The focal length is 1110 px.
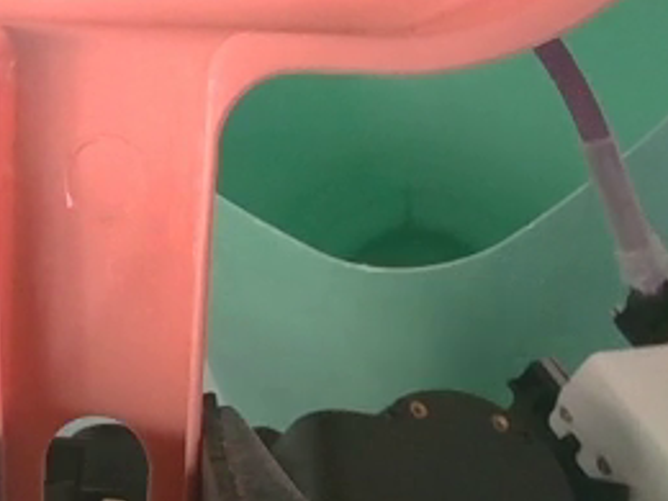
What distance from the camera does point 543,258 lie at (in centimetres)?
38.4

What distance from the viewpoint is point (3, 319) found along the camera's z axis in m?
0.12

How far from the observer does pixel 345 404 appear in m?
0.44

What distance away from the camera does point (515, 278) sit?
0.38 meters

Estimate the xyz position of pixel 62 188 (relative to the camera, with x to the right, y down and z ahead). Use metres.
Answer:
(-0.031, -0.007, 0.123)

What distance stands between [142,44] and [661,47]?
40.4 cm

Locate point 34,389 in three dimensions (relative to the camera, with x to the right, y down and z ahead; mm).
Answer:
(-35, 16, 125)

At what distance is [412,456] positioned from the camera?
278mm

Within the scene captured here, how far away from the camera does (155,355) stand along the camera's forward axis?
0.13 meters

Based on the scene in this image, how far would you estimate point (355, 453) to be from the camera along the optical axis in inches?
10.73

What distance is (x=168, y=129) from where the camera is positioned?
0.408ft

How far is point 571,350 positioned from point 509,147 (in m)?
0.17

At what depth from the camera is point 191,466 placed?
12.8cm

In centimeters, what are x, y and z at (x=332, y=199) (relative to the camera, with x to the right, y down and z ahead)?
(-0.4, -2.8, 62.0)
